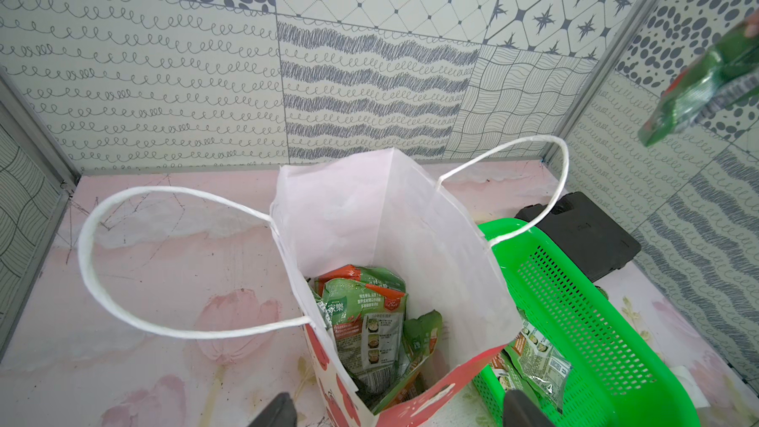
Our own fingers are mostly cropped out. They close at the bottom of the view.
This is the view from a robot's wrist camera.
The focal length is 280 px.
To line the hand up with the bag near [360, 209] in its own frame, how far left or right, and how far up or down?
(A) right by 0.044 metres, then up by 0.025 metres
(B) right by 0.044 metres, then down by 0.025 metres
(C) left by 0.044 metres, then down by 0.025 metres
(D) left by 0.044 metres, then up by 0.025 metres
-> (C)
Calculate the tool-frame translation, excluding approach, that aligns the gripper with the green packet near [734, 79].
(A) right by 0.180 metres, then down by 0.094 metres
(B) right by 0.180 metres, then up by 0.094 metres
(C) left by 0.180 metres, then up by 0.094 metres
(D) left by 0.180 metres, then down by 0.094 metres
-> (B)
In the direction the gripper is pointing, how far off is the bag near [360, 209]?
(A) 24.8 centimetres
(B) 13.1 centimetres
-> (A)
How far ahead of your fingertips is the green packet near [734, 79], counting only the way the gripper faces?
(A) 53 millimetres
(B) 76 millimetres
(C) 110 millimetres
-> (C)
